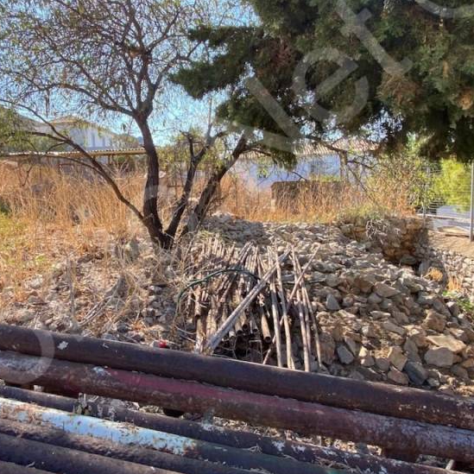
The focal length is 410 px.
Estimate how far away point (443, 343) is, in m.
3.11
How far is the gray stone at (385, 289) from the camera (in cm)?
363.0
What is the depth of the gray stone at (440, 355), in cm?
299.8
